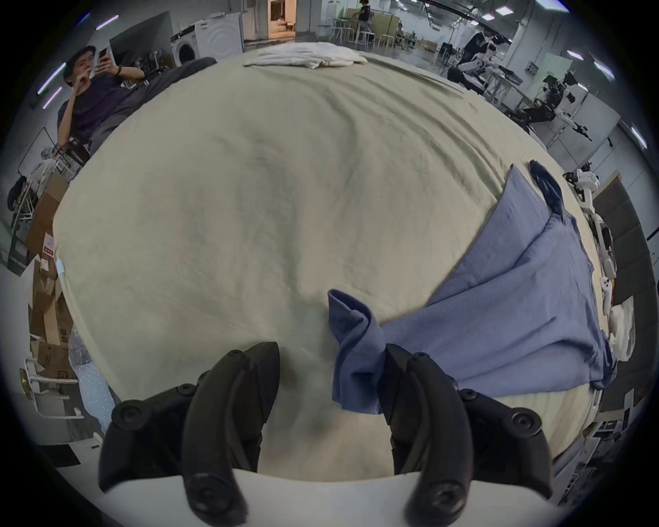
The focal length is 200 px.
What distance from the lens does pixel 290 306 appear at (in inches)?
4.37

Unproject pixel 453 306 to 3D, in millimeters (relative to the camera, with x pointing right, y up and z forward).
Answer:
(85, -30, 116)

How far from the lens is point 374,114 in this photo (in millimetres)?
197

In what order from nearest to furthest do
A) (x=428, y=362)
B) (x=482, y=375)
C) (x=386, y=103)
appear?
(x=428, y=362), (x=482, y=375), (x=386, y=103)

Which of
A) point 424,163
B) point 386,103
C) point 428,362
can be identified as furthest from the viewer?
point 386,103

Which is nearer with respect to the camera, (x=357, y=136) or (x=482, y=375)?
(x=482, y=375)

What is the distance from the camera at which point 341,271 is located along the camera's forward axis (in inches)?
4.75

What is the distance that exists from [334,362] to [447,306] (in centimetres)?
8.4

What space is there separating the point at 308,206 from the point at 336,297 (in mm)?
71

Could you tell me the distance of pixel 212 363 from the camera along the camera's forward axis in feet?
0.31

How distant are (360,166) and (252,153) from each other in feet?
0.33

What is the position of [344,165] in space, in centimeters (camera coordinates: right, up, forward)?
(1.2, 8.5, 15.4)

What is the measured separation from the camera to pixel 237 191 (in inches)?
5.43

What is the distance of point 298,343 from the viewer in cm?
10.4

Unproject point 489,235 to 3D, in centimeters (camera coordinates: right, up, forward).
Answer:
(15.0, 2.7, 14.2)

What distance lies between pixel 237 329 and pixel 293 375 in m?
0.04

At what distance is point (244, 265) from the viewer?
0.386 ft

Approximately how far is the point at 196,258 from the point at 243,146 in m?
0.12

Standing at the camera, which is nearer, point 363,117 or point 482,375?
point 482,375

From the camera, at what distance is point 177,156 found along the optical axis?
15.3cm

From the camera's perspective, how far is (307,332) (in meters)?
0.11

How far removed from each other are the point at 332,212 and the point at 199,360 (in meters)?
0.13

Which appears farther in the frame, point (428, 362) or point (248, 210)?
point (248, 210)
